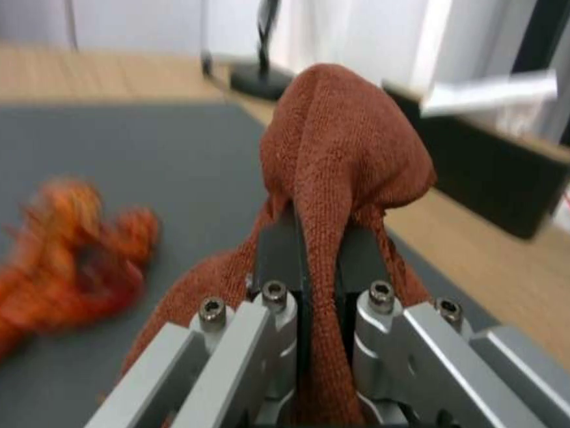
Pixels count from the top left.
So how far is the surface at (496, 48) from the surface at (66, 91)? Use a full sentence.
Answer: The vector from the surface at (496, 48) to the surface at (66, 91) has a length of 777mm.
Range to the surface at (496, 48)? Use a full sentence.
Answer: Seen from the camera, the surface at (496, 48) lies at a depth of 605mm.
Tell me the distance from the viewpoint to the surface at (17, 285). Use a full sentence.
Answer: Looking through the camera, the surface at (17, 285) is about 186mm away.
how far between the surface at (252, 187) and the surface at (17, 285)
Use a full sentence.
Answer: Going straight from the surface at (252, 187) to the surface at (17, 285) covers 227mm.
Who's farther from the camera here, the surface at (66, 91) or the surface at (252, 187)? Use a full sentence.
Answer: In this photo, of the surface at (66, 91) and the surface at (252, 187), the more distant one is the surface at (66, 91).
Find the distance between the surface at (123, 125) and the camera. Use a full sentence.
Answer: The surface at (123, 125) sits 443mm from the camera.
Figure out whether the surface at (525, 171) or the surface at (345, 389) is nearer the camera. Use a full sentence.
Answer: Of the two, the surface at (345, 389) and the surface at (525, 171), the one nearest the camera is the surface at (345, 389).
